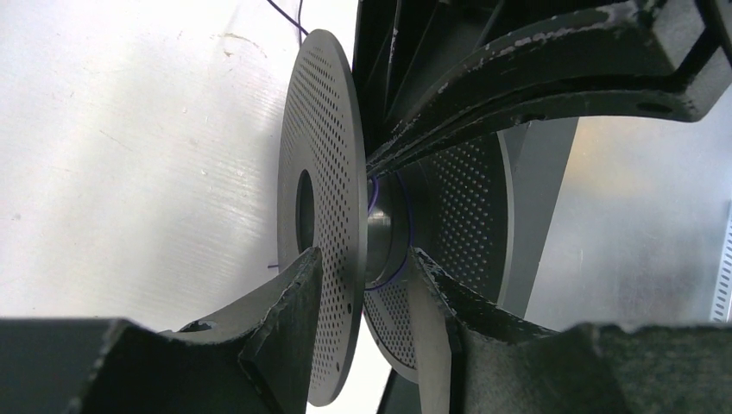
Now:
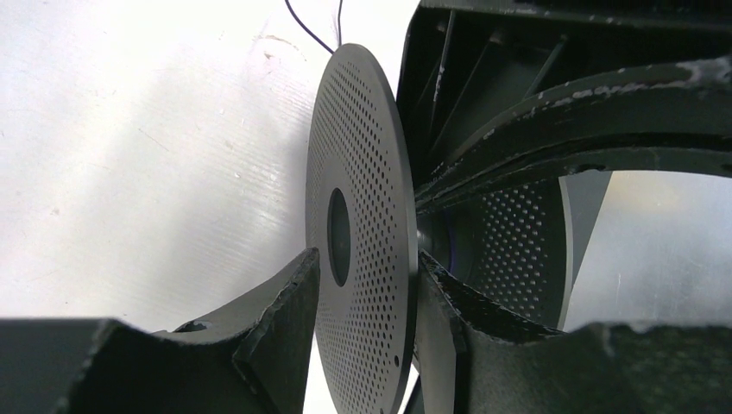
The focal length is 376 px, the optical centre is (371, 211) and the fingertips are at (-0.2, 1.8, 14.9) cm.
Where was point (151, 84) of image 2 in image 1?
[110, 86]
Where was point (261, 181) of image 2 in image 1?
[229, 177]
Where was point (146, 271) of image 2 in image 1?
[116, 271]
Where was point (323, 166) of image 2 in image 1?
[292, 150]
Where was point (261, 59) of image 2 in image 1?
[221, 57]
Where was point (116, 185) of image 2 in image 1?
[80, 187]
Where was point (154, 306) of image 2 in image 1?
[126, 306]
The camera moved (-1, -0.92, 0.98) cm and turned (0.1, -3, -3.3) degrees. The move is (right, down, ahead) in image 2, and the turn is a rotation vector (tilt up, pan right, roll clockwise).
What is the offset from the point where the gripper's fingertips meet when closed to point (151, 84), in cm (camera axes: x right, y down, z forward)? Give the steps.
Same point in image 1: (110, 86)
Lens distortion: small
With the camera's turn undone = (110, 86) rotated by (-0.1, 3, 3.3) degrees = (146, 77)
Shift in y = 77 - 84 = -7 px, too small to triangulate
Depth: about 26.8 cm
Right of the camera: about -15.9 cm
Down from the camera: about -9.2 cm
From the fingertips = (right, down, depth) - fingertips = (-15.9, -9.2, 26.8) - (-0.2, 1.8, 14.9) = (-15.7, -11.0, 11.9) cm
If I closed now, would that point be between the fingertips? no
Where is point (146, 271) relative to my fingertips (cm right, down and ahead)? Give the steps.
Same point in image 1: (116, 271)
Lens distortion: small
With the camera's turn undone = (116, 271) rotated by (-0.1, 3, 3.3) degrees = (141, 256)
Shift in y = 256 - 271 = -15 px
Pixels from centre = 256 - 211 = 45 px
Depth = (focal length * move down - pixels from centre * move ahead) / shift = (376 * (-0.92) - 45 * 0.98) / (-15) = (-345.92 - 44.1) / (-15) = -390.02 / (-15) = 26.0 cm
Right of the camera: about -15.8 cm
Down from the camera: about 4.2 cm
From the fingertips = (right, down, depth) - fingertips = (-15.8, 4.2, 26.0) - (-0.2, 1.8, 14.9) = (-15.6, 2.4, 11.1) cm
If I closed now, would that point be between the fingertips? no
